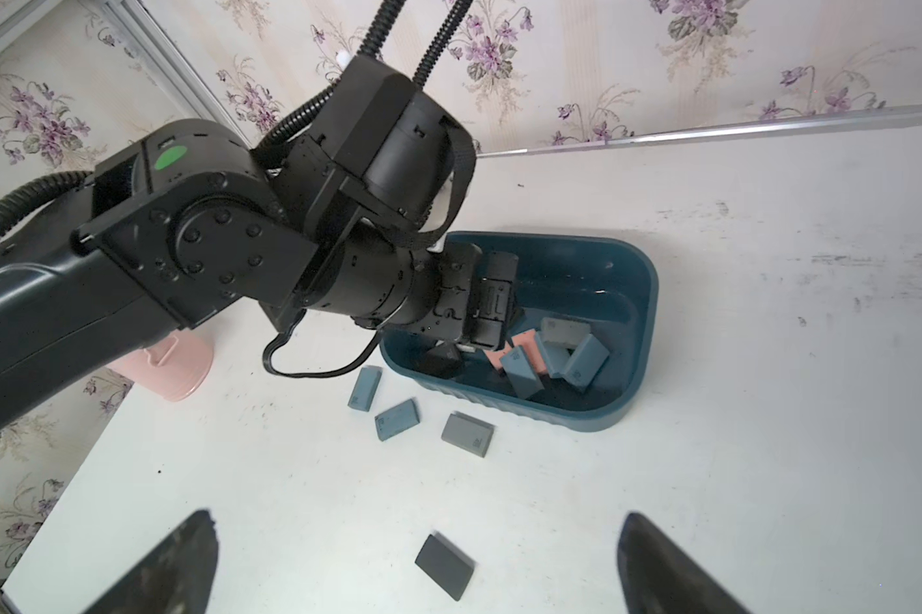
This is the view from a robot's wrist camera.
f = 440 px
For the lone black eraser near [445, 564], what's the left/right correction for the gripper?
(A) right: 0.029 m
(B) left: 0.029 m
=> A
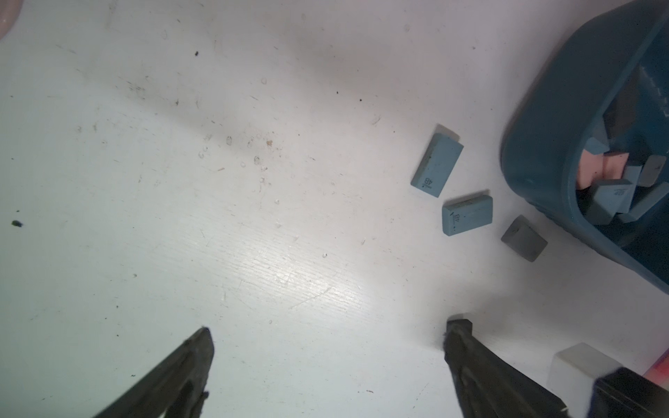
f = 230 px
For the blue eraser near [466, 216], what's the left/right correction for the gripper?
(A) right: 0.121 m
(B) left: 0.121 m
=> A
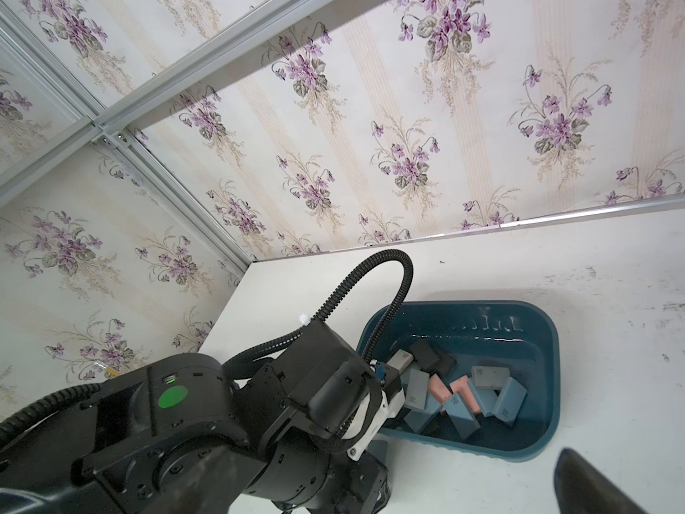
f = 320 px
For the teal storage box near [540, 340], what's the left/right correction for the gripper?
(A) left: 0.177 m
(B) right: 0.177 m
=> B
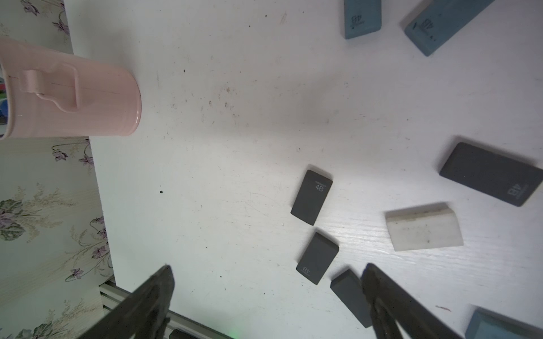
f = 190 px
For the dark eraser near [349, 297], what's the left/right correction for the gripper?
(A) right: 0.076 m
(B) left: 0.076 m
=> A
